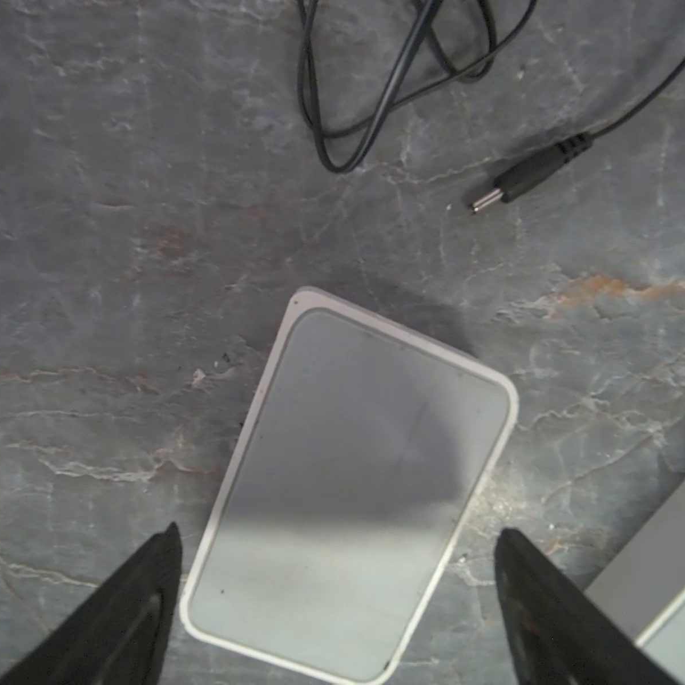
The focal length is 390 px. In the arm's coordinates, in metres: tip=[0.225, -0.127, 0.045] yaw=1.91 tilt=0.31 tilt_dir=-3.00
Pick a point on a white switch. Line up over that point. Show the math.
White switch: pixel (349, 486)
Spot straight below the gripper: (320, 513)
Offset right in the picture ≈ 0.008 m
Offset up in the picture ≈ 0.008 m
Picture right, in the arm's axes = (cos(yaw), sin(yaw)) = (cos(1.91), sin(1.91)) = (-0.333, 0.943)
Picture up, in the arm's axes = (-sin(yaw), cos(yaw)) = (-0.943, -0.333)
Move = offset right × picture right + offset up × picture up = 0.008 × (-0.333, 0.943) + 0.008 × (-0.943, -0.333) = (-0.010, 0.005) m
New position = tip + move = (0.225, -0.127) + (-0.010, 0.005) = (0.215, -0.122) m
Length of the move = √((-0.010)² + 0.005²) = 0.011 m
Lined up to begin with (within 0.02 m)? 0.011 < 0.02, so yes
